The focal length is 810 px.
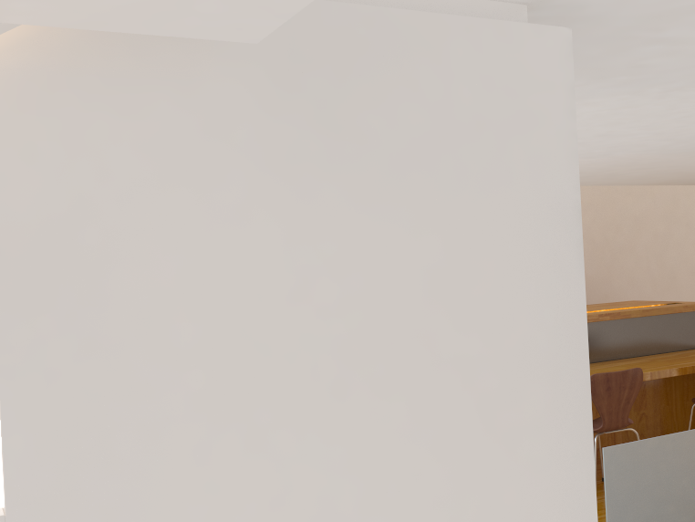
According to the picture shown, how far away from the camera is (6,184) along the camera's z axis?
1.62 feet

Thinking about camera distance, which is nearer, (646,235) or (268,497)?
(268,497)

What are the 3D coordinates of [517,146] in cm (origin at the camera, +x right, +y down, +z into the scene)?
(14, -10, 67)

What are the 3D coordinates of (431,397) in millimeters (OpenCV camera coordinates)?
(65, 106, 626)

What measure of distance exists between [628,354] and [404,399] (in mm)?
5103

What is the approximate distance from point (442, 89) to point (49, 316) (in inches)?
13.3

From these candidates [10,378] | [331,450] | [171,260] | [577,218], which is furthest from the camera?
[577,218]

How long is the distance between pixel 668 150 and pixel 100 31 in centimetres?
161

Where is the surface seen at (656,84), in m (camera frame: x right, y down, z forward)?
(0.42, -0.24, 1.10)

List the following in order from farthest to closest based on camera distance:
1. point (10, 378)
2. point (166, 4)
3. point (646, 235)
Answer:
1. point (646, 235)
2. point (10, 378)
3. point (166, 4)

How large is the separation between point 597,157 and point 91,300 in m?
1.63

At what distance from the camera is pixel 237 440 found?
0.55 m

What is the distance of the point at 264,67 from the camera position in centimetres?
57

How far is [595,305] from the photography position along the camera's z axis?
6082 mm

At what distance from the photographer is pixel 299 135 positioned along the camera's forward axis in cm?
58

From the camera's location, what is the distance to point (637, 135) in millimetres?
1592

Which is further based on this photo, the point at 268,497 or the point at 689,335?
the point at 689,335

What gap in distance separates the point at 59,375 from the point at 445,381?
0.94ft

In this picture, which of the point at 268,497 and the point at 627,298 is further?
the point at 627,298

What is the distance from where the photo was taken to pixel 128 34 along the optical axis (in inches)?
20.8

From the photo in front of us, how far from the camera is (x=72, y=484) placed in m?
0.51

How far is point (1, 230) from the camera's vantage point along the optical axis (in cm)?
49

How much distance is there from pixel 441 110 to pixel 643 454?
245 centimetres
